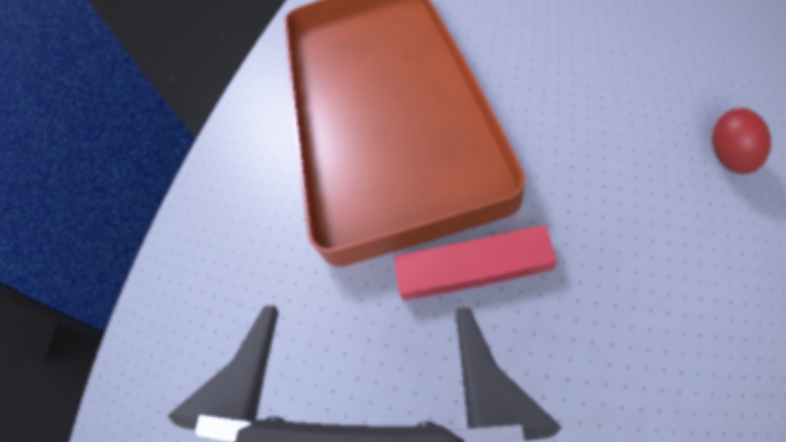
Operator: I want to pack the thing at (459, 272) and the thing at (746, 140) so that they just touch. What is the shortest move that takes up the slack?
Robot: 17.0 cm
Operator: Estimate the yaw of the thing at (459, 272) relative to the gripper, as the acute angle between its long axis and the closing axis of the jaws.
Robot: 7 deg
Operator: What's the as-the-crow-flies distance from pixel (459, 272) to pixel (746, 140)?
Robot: 25.3 cm
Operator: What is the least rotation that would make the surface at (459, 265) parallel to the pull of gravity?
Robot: 90 deg
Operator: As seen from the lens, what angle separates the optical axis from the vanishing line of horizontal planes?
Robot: 60 deg
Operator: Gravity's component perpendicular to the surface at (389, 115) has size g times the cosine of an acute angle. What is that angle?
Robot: 0 deg
